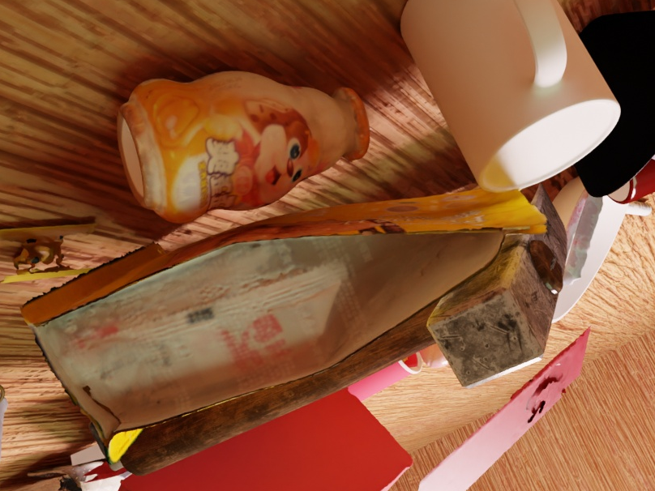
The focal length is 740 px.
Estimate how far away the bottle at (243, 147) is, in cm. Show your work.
Opposite edges: (120, 156), (369, 129)
Real size ≈ 11.5 cm
Size in pixels = √((369 − 120)² + (156 − 129)²) = 250 px
Distance from the camera = focal length × real size ÷ size in pixels = 740 × 11.5 ÷ 250 = 34.0 cm
